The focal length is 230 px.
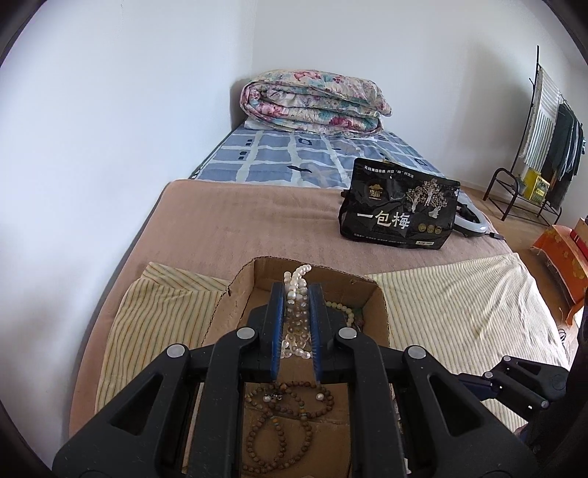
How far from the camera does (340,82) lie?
34.23 inches

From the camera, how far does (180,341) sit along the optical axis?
225mm

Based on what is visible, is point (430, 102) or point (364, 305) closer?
point (364, 305)

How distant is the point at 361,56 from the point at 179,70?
1.283 m

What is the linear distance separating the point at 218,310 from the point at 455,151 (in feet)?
6.997

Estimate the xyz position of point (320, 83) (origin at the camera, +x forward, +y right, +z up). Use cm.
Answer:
(86.2, 11.4, 67.1)

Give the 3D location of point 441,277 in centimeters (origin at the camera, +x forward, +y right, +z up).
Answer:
(35.3, 27.3, -8.5)

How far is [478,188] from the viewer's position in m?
1.728

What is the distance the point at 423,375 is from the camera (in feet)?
0.172

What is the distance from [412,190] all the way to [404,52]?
1.468m

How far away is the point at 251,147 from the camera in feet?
2.646

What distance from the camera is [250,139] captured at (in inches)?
35.24

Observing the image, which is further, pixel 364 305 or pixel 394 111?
pixel 394 111

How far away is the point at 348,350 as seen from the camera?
2.81 inches

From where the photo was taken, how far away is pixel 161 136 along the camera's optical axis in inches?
16.02

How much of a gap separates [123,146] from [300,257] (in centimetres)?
36.5

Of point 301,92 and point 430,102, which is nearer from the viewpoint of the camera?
point 301,92

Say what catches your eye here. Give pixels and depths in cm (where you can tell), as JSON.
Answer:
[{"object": "folded floral quilt", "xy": [312, 101], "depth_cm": 93.9}, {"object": "pearl necklace", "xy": [297, 291]}]
